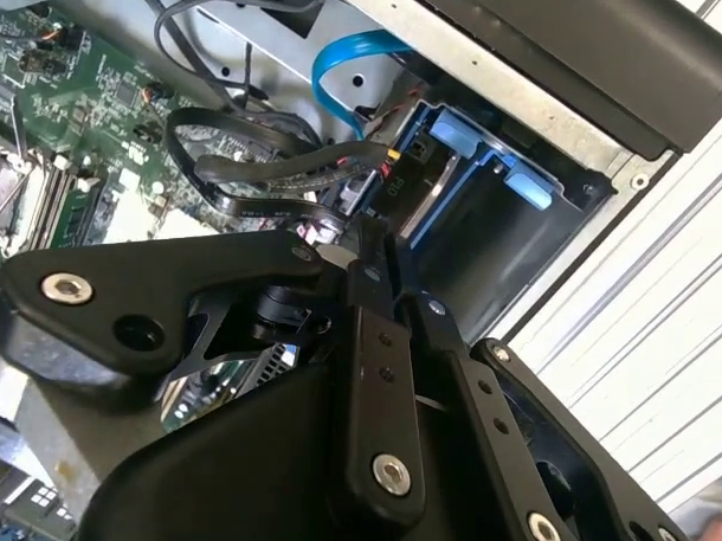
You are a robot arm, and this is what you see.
The spot at pixel (116, 308) and the spot at pixel (472, 29) differ in depth, and the closer of them is the spot at pixel (116, 308).
In this image, the depth of the spot at pixel (152, 398) is roughly 7.1 cm.
The distance of the spot at pixel (488, 24) from the spot at pixel (116, 308) is about 11.9 cm.
The spot at pixel (488, 24) lies at roughly 12.9 cm from the camera.
The spot at pixel (443, 44) is at a depth of 13.3 cm.
From the viewpoint of this photo, the spot at pixel (501, 114) is 15.1 cm away.
The depth at the spot at pixel (561, 278) is 16.0 cm.
